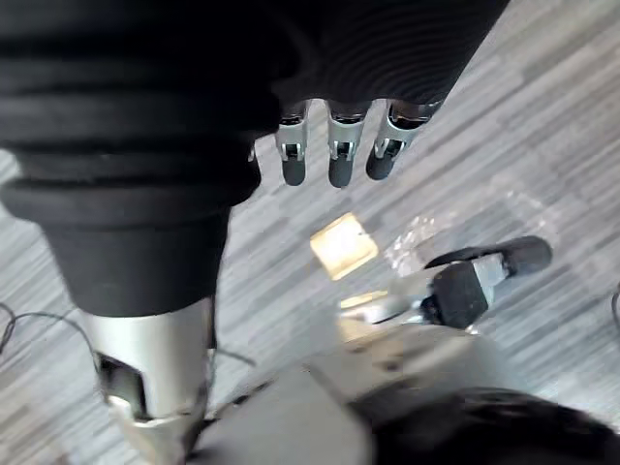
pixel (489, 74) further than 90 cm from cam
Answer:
Nope.
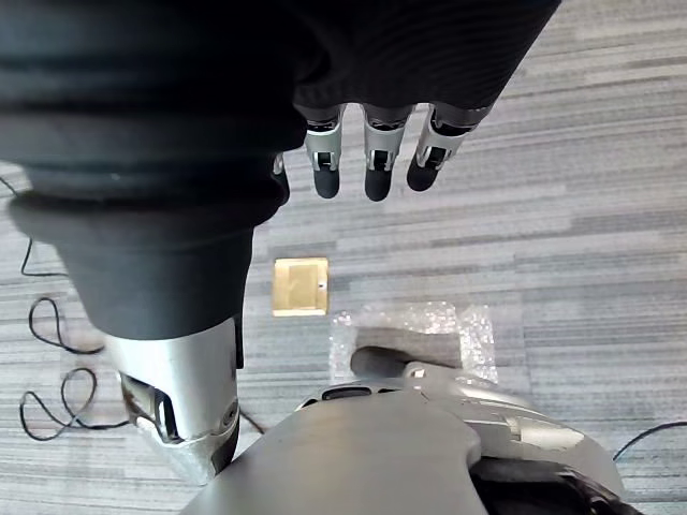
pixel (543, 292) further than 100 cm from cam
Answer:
Nope.
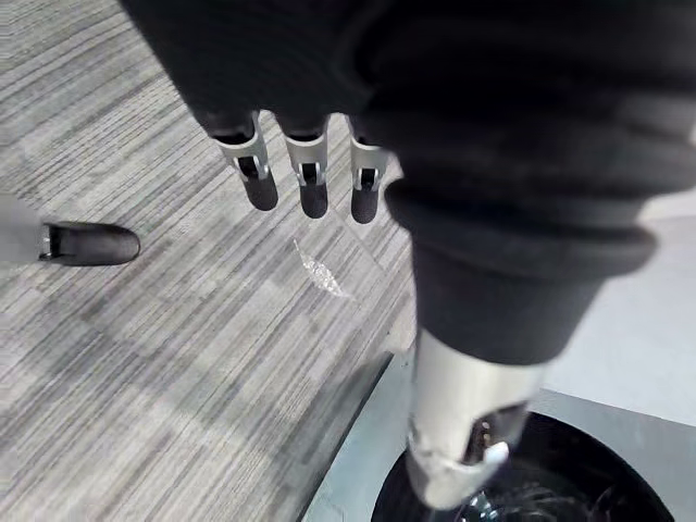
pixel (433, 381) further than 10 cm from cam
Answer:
Nope.
